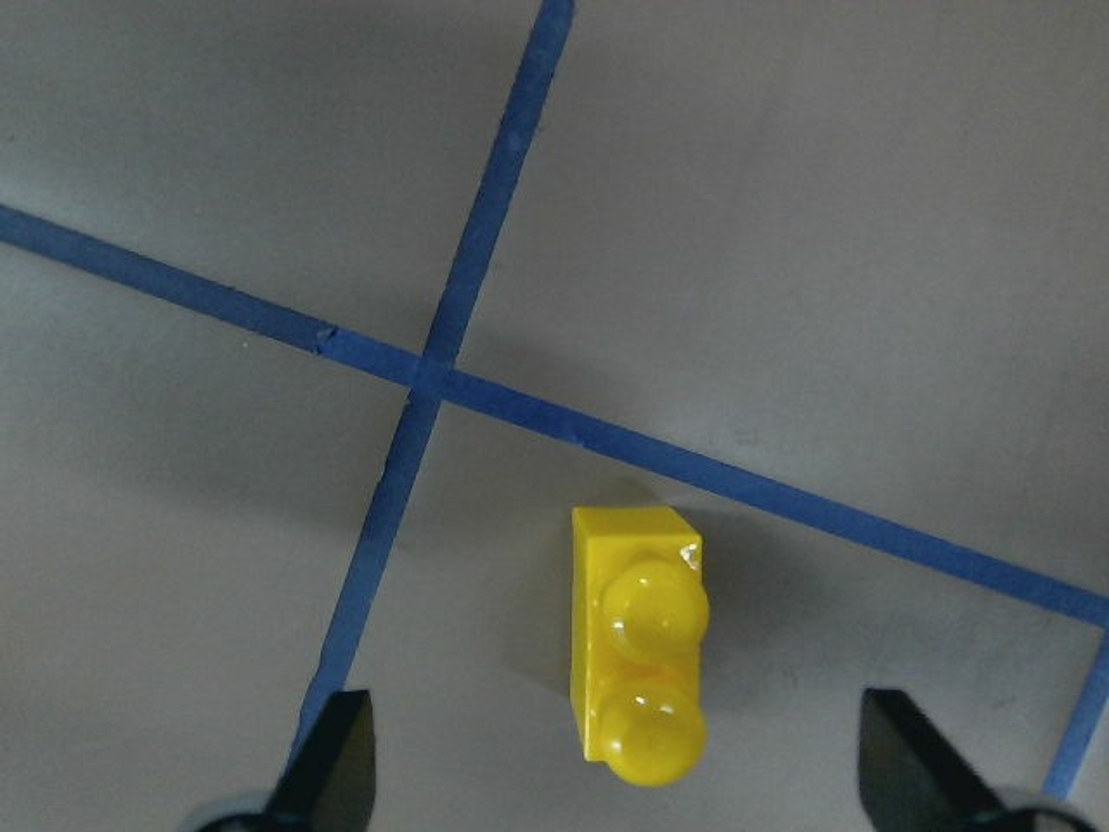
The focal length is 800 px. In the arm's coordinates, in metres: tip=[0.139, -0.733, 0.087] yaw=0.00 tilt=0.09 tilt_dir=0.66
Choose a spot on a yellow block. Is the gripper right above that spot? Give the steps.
Yellow block: at (642, 602)
Spot straight below the gripper: (597, 634)
Offset right in the picture ≈ 0.010 m
Offset up in the picture ≈ 0.010 m
Picture right, in the arm's axes = (cos(yaw), sin(yaw)) = (cos(0.00), sin(0.00)) = (1.000, 0.000)
Picture up, in the arm's axes = (-sin(yaw), cos(yaw)) = (0.000, 1.000)
Move = offset right × picture right + offset up × picture up = 0.010 × (1.000, 0.000) + 0.010 × (0.000, 1.000) = (0.010, 0.010) m
Goal = tip + move = (0.139, -0.733) + (0.010, 0.010) = (0.149, -0.723) m
Length of the move = √(0.010² + 0.010²) = 0.014 m
Lined up (within 0.02 m)? 0.014 < 0.02, so yes
